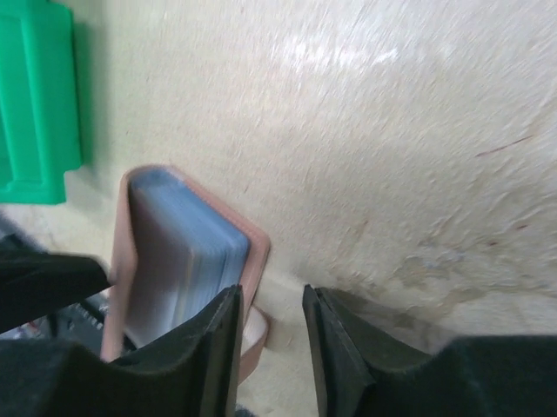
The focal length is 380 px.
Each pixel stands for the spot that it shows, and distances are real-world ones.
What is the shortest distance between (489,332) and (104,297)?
288 millimetres

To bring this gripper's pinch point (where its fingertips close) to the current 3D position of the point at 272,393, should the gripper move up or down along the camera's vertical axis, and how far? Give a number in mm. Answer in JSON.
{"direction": "down", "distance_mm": 68}

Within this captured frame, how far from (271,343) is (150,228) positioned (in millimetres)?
80

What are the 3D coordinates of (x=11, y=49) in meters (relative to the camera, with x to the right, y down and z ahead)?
(-0.135, -0.081, 0.191)

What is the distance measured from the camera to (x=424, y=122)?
11.2 cm

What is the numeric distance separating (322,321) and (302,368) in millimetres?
67

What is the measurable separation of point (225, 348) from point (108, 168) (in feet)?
0.565

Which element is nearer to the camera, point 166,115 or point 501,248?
point 501,248

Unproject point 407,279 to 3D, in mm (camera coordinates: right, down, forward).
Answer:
(44, 24, 129)

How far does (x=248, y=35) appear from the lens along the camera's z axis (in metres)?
0.145

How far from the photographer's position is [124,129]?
0.218 meters

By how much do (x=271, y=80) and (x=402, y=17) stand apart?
5.2 centimetres

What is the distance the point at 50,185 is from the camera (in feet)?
0.736

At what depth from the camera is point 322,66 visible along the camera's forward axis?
12.9 cm

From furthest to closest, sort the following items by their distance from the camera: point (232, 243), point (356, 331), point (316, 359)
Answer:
point (232, 243) > point (316, 359) > point (356, 331)

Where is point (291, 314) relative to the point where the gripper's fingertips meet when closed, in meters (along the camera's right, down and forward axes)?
(0.007, 0.019, 0.022)

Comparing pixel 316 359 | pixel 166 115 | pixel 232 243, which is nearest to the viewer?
pixel 316 359

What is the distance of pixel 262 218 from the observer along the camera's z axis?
16.6cm

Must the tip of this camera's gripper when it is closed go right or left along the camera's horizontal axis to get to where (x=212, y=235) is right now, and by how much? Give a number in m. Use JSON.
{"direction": "left", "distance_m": 0.028}

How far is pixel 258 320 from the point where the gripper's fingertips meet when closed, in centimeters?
4.5

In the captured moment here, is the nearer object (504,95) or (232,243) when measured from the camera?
(504,95)

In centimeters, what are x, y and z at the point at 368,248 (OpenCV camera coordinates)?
(3.2, 1.4, 13.5)

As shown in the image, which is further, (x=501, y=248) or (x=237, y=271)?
(x=237, y=271)

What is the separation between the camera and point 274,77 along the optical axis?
0.142 metres

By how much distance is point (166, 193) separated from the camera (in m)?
0.179

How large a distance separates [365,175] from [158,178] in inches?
4.23

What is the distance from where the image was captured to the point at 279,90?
0.142 metres
